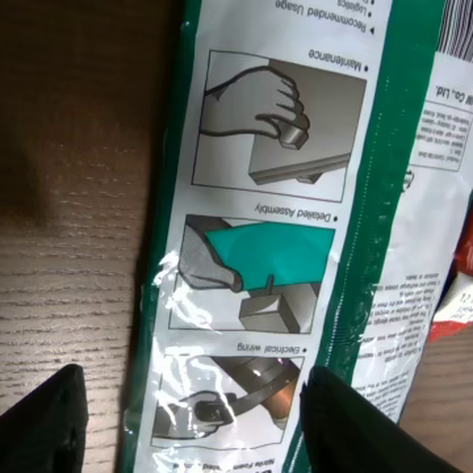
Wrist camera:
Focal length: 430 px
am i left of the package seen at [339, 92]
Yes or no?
Yes
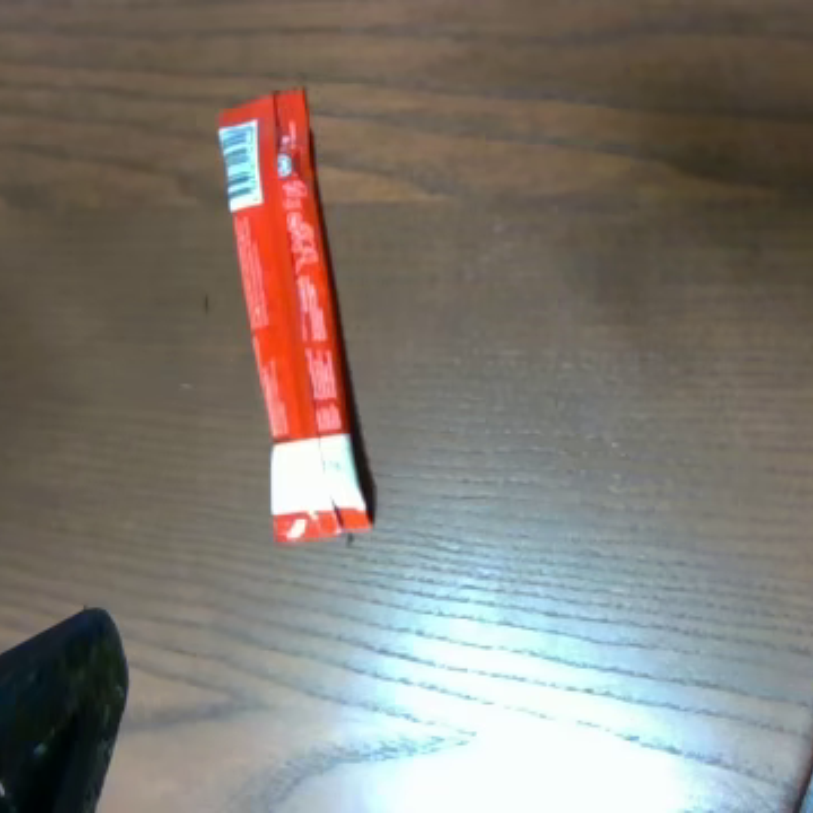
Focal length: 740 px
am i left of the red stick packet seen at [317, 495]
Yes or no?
No
